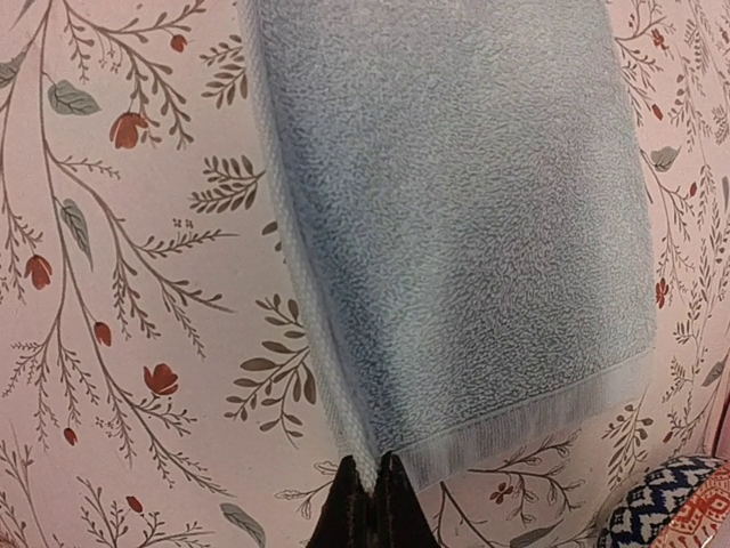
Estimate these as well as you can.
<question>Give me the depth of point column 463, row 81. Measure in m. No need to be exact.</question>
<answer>0.12</answer>
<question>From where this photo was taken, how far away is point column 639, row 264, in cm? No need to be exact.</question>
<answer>15</answer>
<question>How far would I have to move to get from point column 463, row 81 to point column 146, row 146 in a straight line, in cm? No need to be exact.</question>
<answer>11</answer>
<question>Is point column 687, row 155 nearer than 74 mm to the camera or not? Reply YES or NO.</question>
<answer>NO</answer>
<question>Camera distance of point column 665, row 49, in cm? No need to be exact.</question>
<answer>15</answer>
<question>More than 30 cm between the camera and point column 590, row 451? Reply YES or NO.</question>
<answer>NO</answer>
